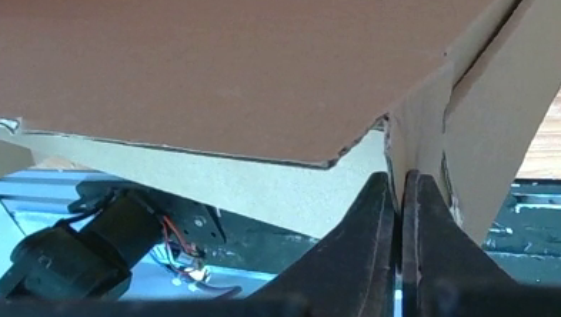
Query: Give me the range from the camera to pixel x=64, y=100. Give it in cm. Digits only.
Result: 18.6
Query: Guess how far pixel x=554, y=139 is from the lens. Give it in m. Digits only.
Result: 0.359
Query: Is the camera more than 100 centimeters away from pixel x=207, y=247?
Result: No
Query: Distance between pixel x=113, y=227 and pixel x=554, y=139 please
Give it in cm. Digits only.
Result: 43.6
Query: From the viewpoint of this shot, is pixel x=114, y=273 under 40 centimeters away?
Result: No
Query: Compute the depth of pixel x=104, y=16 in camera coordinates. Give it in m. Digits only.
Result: 0.247
